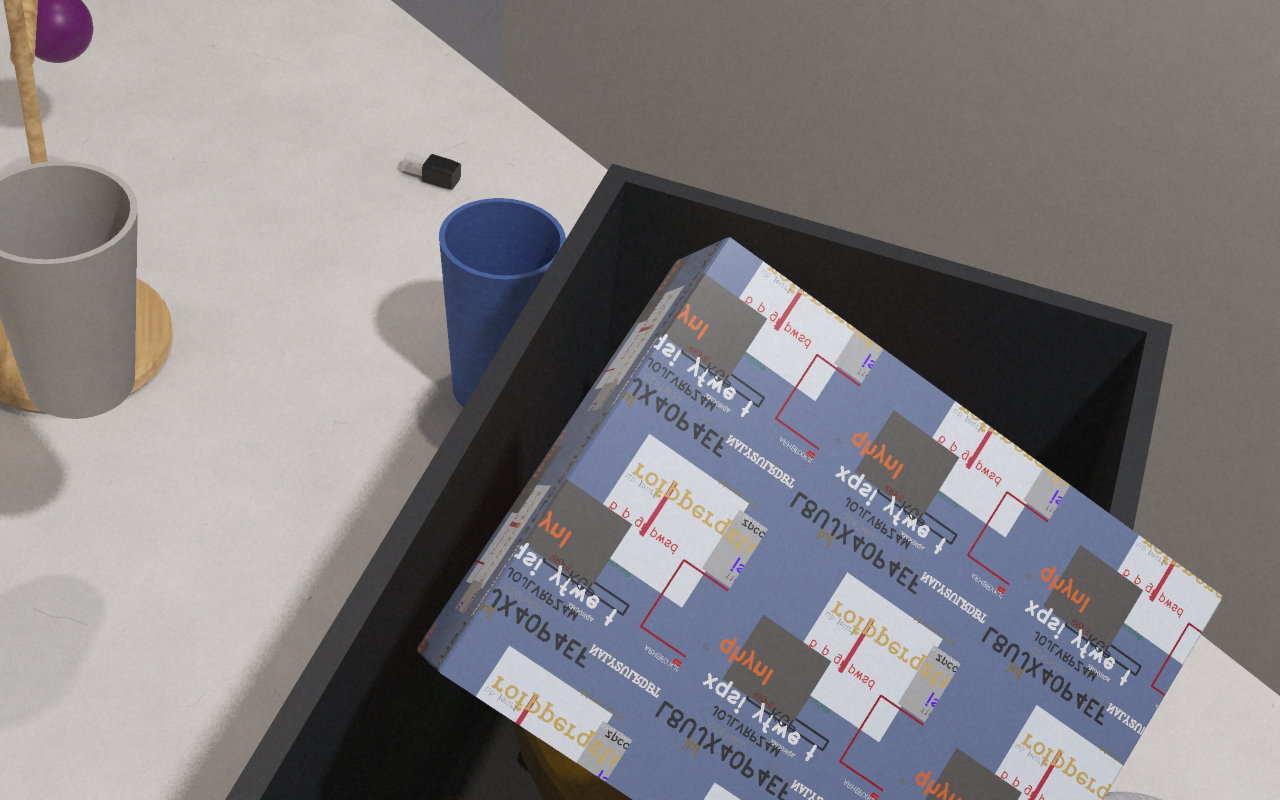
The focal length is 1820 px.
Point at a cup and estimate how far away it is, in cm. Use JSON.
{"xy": [74, 296], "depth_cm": 75.7}
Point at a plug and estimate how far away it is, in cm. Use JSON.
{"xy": [433, 169], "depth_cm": 115.4}
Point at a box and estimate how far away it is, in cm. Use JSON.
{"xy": [810, 577], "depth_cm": 57.1}
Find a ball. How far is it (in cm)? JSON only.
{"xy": [62, 30], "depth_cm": 105.0}
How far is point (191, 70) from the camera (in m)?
1.23
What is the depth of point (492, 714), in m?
0.87
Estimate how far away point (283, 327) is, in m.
1.06
